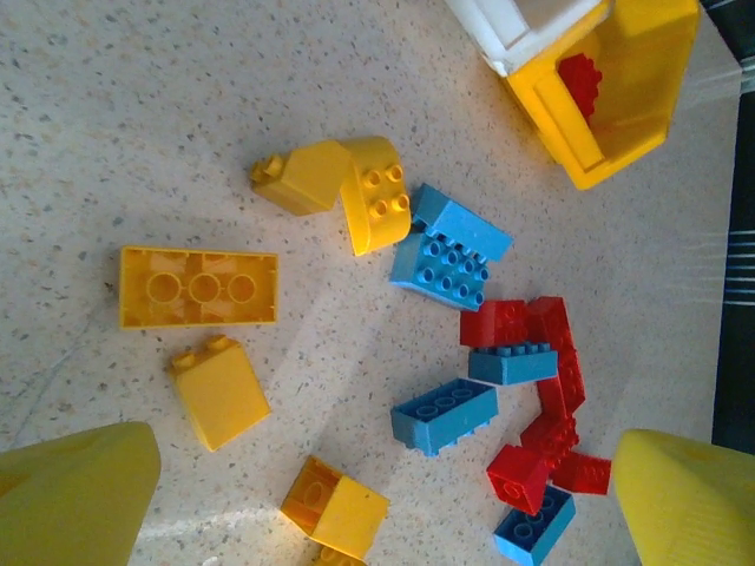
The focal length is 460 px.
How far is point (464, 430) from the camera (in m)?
0.276
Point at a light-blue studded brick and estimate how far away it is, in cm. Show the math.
Location: (527, 362)
Opposite edges: (511, 347), (515, 383)
Size in pixels = √((515 − 511)² + (383 − 347)²) = 36 px
Physical size ≈ 2.5 cm
Depth = focal length × physical size / size in pixels = 460 × 2.5 / 36 = 31.9 cm
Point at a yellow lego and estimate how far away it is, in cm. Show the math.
Location: (171, 288)
Opposite edges: (120, 287), (276, 287)
Size in pixels = 276 − 120 = 156 px
Physical size ≈ 6.3 cm
Depth = focal length × physical size / size in pixels = 460 × 6.3 / 156 = 18.6 cm
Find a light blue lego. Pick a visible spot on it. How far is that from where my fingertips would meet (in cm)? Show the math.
Where the fingertips would meet: pixel (383, 451), depth ≈ 9.3 cm
Light blue lego: pixel (428, 423), depth ≈ 25.8 cm
Ahead = object depth − fingertip depth = 25.8 − 9.3 = 16.5 cm
Right of the fingertips ≈ 2.8 cm
Down from the fingertips ≈ 4.5 cm
Straight-line distance = √(ahead² + right² + down²) = √(16.5² + 2.8² + 4.5²) = 17.3 cm
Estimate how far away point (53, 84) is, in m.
0.173
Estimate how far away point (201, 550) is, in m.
0.211
